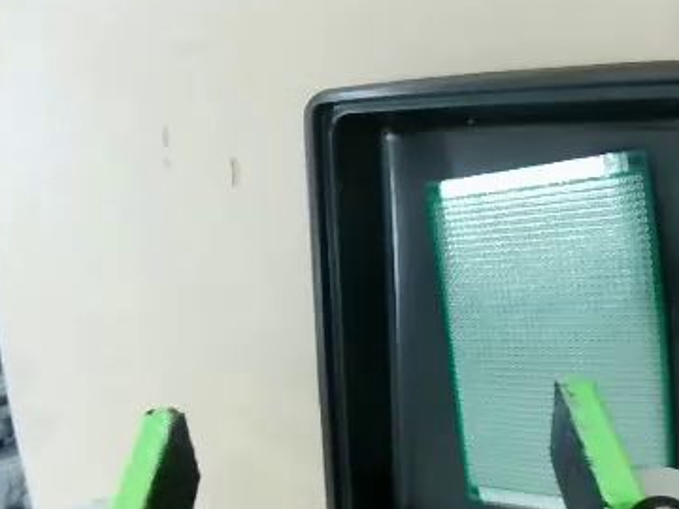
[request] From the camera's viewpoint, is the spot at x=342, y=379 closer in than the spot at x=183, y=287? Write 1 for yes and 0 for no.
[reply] 1
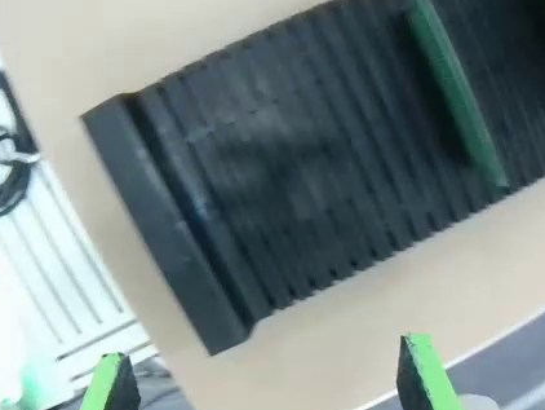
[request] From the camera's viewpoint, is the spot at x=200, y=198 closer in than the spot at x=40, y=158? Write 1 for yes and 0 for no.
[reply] 1
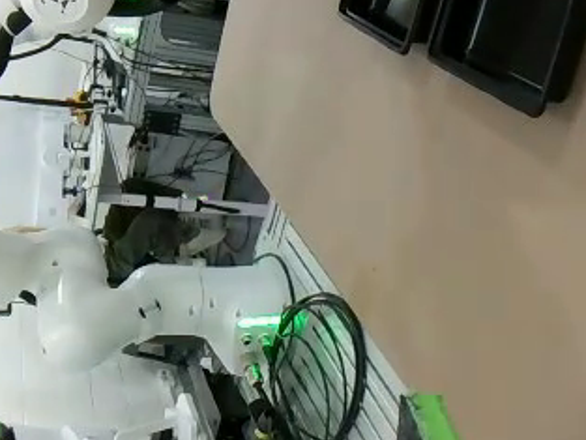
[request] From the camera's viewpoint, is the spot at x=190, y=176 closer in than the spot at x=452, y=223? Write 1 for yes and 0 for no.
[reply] 0
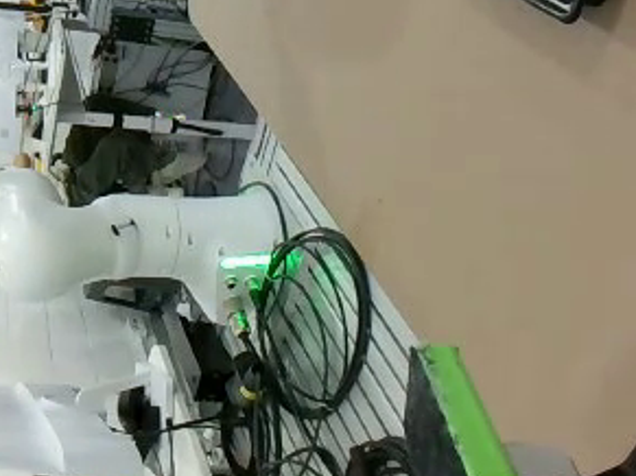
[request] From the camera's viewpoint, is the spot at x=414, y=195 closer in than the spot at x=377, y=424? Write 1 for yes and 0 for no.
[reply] 1
